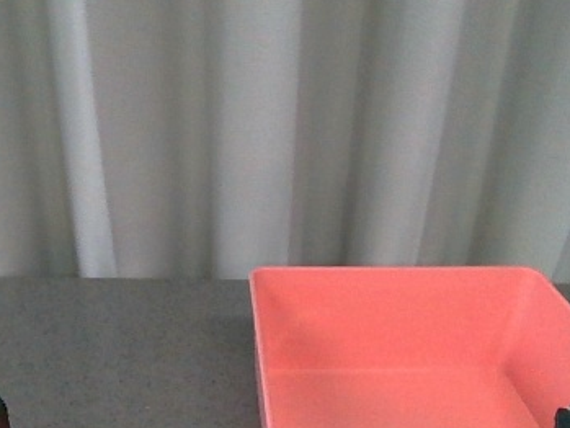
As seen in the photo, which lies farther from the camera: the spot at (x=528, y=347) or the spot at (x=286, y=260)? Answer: spot at (x=286, y=260)
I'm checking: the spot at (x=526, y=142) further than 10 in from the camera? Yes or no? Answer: Yes
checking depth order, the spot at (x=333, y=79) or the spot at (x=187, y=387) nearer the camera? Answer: spot at (x=187, y=387)
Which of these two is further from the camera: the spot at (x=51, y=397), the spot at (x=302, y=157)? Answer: spot at (x=302, y=157)
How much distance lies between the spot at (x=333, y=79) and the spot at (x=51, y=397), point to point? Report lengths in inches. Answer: 16.1
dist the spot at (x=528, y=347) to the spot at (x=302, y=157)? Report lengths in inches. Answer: 11.1
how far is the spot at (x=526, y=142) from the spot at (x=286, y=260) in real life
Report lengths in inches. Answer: 10.9
